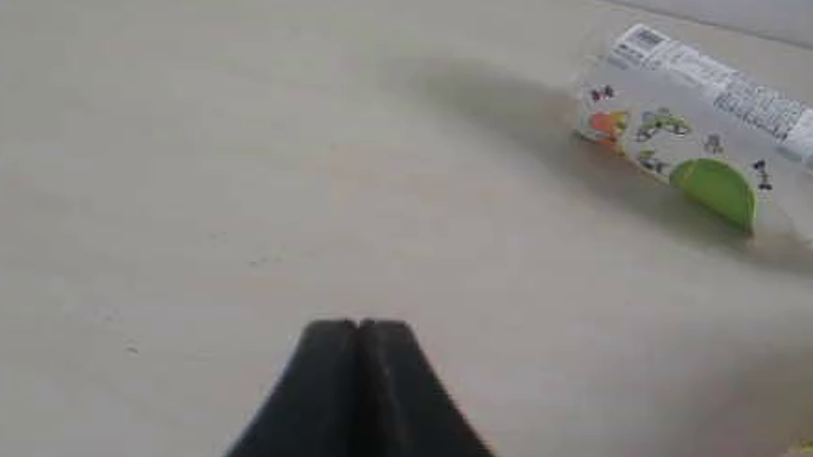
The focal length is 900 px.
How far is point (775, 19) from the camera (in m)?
0.68
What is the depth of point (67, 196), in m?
0.39
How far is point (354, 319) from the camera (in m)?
0.37
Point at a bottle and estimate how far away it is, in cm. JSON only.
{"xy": [751, 152], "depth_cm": 44.6}
